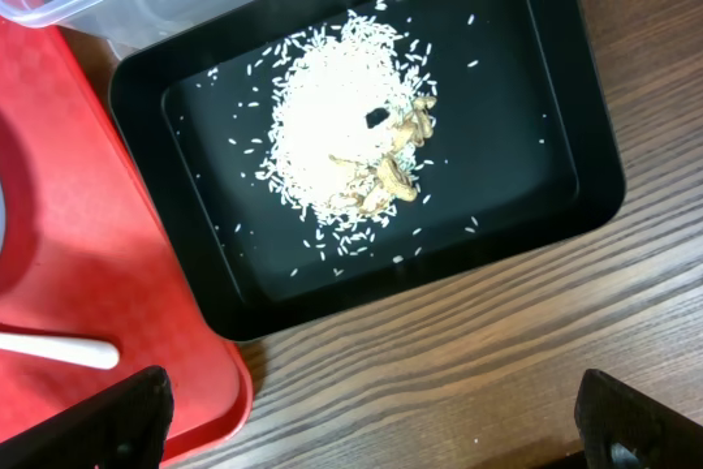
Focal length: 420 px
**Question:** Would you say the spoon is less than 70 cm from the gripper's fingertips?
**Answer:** Yep.

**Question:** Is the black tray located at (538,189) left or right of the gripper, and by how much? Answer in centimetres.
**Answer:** right: 11

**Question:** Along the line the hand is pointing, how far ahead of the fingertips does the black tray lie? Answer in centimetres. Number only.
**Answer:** 19

